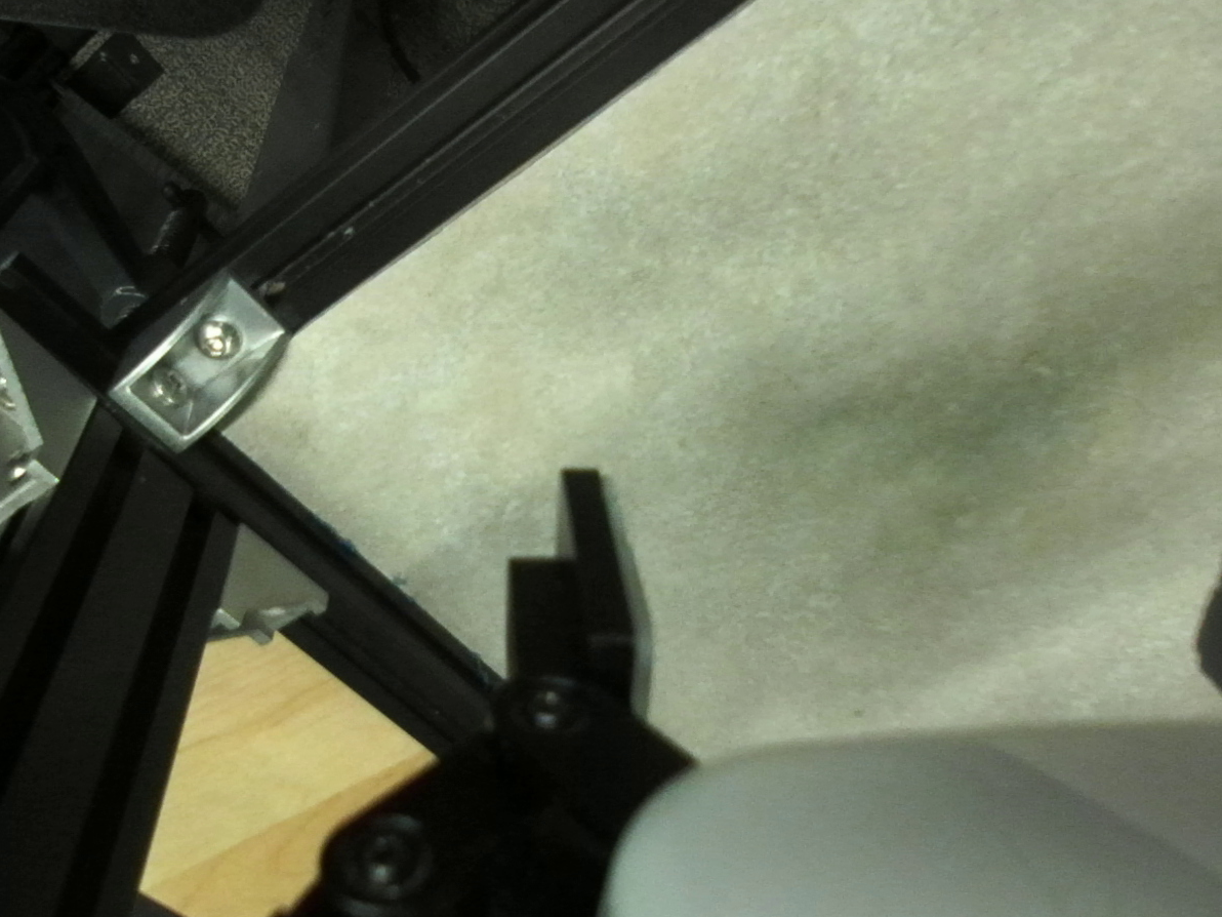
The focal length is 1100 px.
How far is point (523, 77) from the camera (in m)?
0.200
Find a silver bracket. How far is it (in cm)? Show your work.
Location: (187, 379)
Endpoints: (136, 420), (260, 305)
Span in pixels = √((260 - 136)² + (420 - 305)²) = 169 px
Real span ≈ 3.4 cm
Depth = focal length × real span / span in pixels = 1100 × 3.4 / 169 = 22.1 cm
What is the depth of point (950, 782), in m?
0.078
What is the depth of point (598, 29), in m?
0.194
